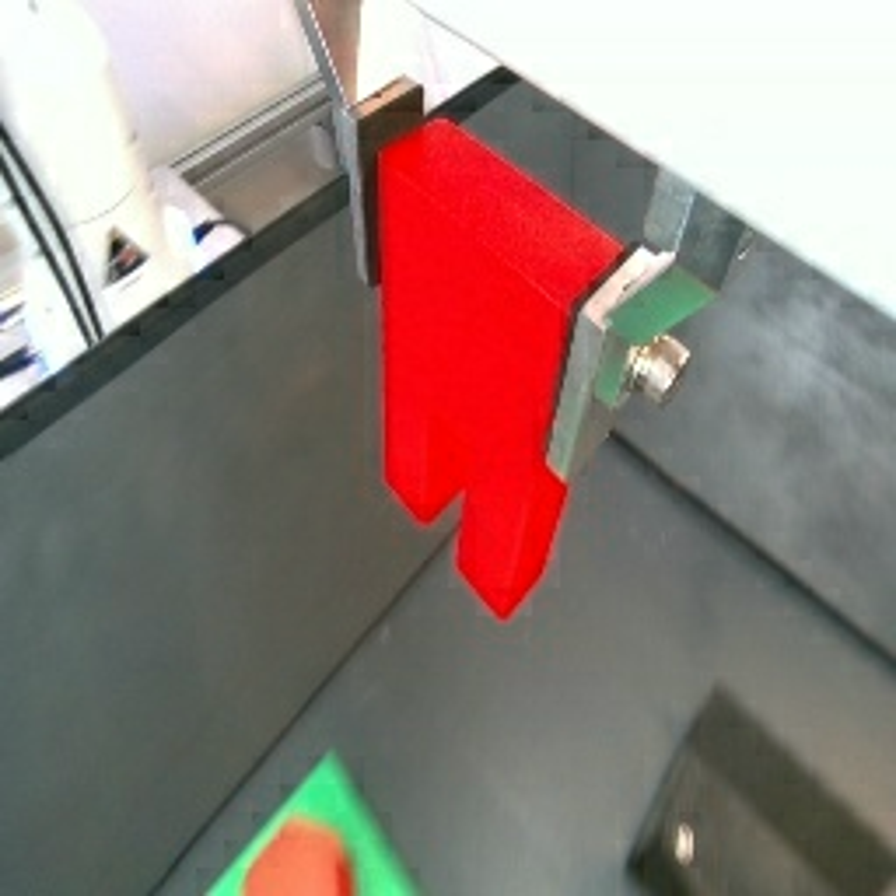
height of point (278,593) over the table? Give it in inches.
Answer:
2.2 inches
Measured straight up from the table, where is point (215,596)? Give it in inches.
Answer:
3.0 inches
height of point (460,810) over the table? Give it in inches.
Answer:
0.0 inches
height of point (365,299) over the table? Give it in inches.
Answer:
5.1 inches
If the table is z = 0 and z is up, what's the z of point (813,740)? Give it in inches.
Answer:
0.0 inches
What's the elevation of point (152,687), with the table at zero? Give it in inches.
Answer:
2.6 inches
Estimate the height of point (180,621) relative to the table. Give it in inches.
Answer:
3.1 inches
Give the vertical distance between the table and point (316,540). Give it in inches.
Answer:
2.4 inches
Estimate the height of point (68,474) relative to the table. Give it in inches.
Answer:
5.9 inches
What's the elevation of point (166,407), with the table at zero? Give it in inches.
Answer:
5.8 inches
